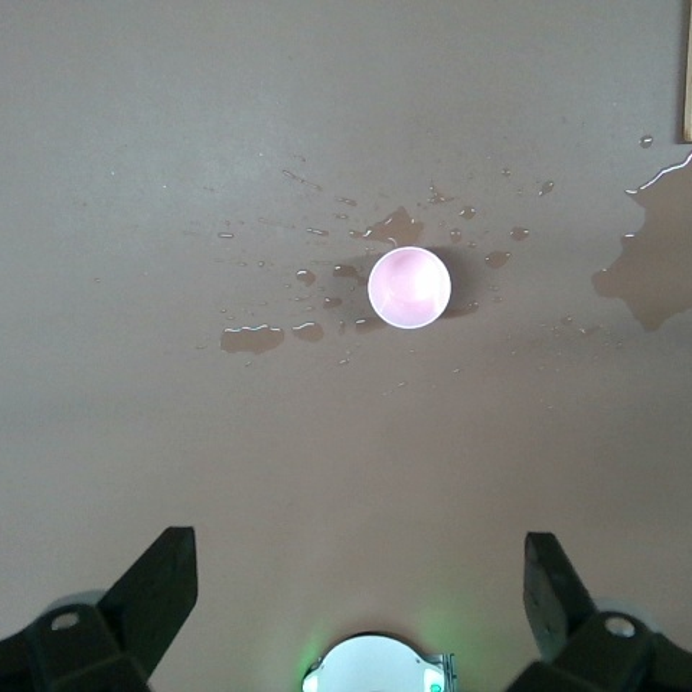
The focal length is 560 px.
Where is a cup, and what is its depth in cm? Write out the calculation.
Position in the image: (410, 287)
Edges: (368, 288), (450, 288)
Span in pixels = 450 - 368 = 82 px
Actual span: about 8.0 cm
Distance from the camera = focal length * actual span / span in pixels = 560 * 8.0 / 82 = 54.6 cm
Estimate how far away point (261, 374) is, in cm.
63.7
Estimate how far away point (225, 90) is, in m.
0.556
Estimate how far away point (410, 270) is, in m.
0.555
